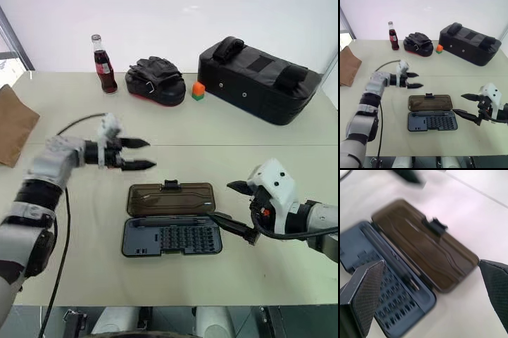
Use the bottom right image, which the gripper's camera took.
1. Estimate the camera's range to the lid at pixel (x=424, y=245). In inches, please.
That's 9.2 in.
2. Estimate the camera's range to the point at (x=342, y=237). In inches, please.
That's 9.5 in.
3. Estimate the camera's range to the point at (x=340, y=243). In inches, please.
That's 9.2 in.
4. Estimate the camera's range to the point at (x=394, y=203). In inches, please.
That's 11.5 in.
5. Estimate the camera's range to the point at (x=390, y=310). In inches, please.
That's 7.0 in.
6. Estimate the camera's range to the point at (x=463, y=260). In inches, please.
That's 8.5 in.
